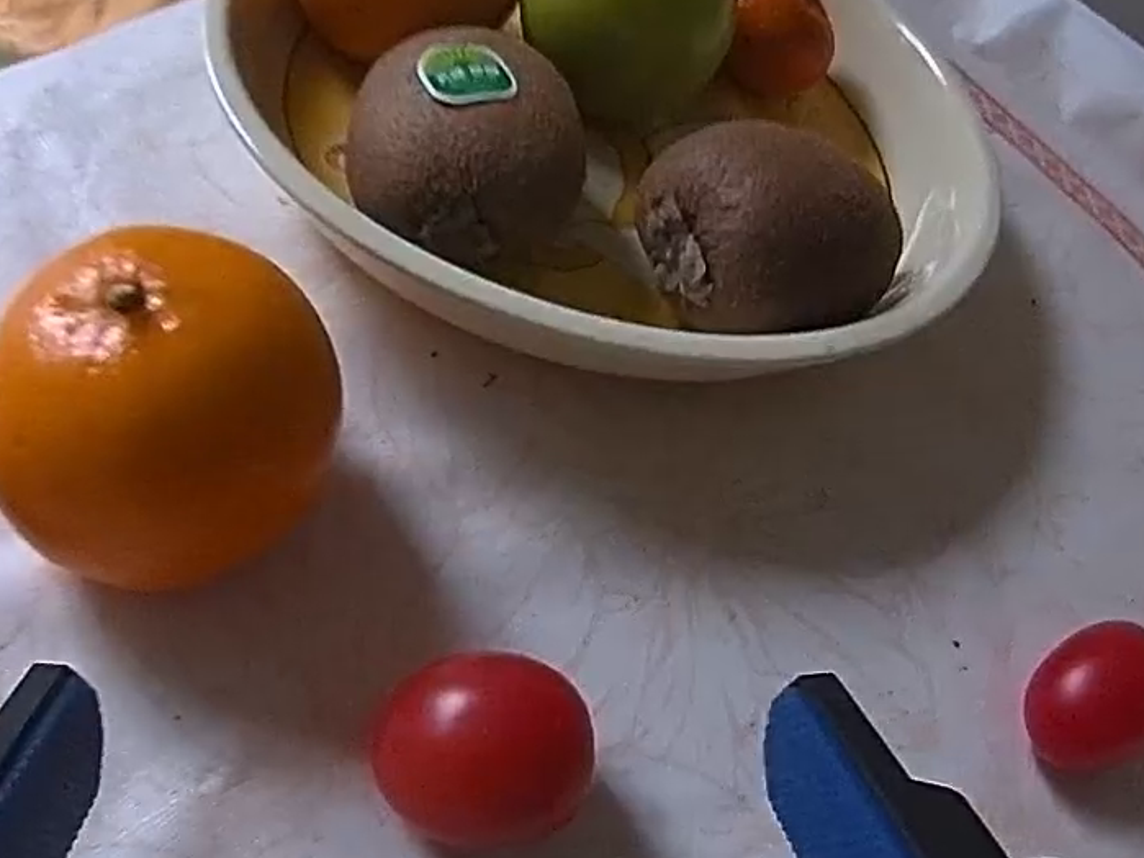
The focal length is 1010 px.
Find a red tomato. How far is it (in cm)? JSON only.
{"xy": [483, 747], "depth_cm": 13.7}
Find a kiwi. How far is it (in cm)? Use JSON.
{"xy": [765, 230], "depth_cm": 17.9}
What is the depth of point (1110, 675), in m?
0.16
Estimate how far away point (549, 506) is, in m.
0.19
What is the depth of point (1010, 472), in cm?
21.1
